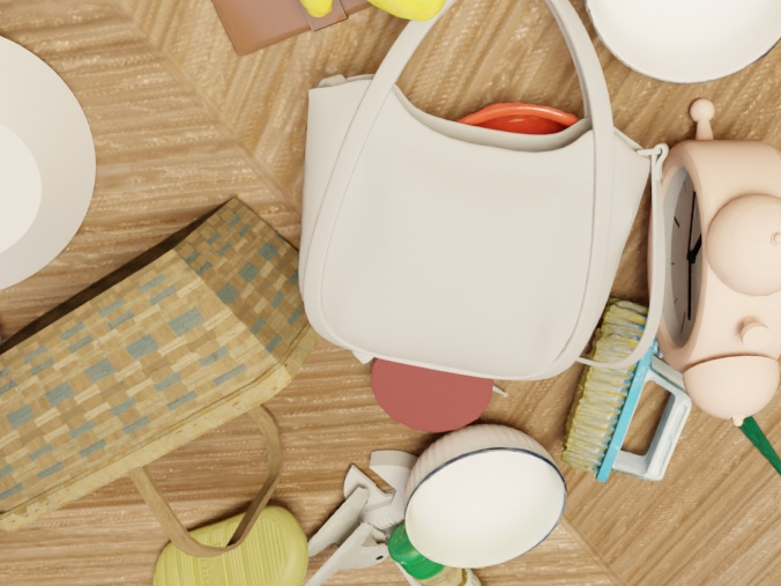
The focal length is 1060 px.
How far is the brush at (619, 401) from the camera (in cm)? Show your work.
Edges: (647, 307), (591, 473)
Real size parallel to the image plane ≈ 11.9 cm
Size in pixels = √((647 - 591)² + (473 - 307)²) = 175 px
Depth = focal length × real size / size in pixels = 1060 × 11.9 / 175 = 72.1 cm
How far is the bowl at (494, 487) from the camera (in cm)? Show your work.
Edges: (405, 496), (567, 496)
Real size parallel to the image plane ≈ 11.7 cm
Size in pixels = 567 - 405 = 162 px
Depth = focal length × real size / size in pixels = 1060 × 11.7 / 162 = 76.6 cm
